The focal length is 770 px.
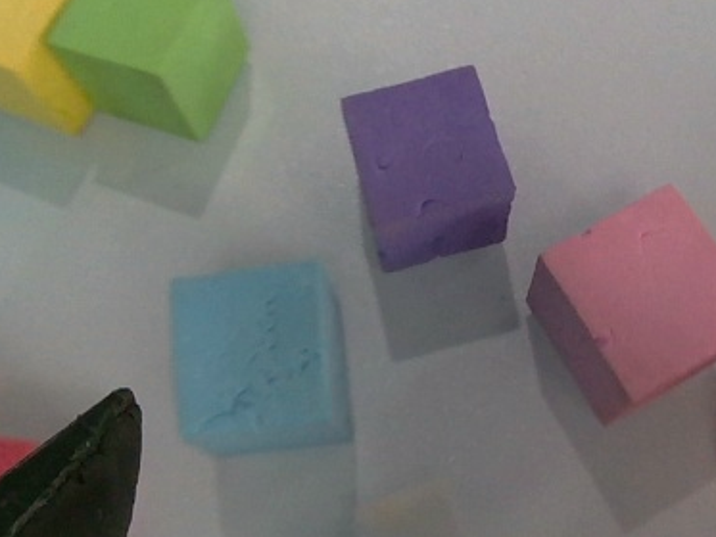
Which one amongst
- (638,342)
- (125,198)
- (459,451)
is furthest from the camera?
(125,198)

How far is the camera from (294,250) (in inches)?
14.39

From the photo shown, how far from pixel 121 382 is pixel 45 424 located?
0.037m

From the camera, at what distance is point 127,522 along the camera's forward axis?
97 mm

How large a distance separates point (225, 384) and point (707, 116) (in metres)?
0.266

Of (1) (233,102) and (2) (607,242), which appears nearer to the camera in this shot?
(2) (607,242)

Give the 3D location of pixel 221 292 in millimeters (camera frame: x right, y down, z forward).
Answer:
(-52, 9, 296)

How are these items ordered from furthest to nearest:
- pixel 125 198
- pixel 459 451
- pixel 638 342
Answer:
1. pixel 125 198
2. pixel 459 451
3. pixel 638 342

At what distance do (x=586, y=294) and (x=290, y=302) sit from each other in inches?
4.38

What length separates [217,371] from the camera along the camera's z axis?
0.935 ft

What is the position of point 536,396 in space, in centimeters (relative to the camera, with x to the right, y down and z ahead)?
(7.8, 5.5, 33.1)

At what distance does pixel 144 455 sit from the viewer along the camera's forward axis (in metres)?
0.337

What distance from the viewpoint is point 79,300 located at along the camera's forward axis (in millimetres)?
366

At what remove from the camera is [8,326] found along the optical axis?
1.193 feet

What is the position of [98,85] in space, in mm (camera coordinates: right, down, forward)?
(-124, -88, 368)

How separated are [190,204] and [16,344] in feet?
0.336

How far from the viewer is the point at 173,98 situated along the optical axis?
35.3 cm

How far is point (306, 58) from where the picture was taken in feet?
1.330

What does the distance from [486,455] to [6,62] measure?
270 millimetres

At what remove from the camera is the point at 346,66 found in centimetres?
40.1

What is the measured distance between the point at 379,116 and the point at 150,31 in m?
0.113

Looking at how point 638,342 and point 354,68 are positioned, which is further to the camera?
point 354,68

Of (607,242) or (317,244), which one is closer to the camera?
(607,242)
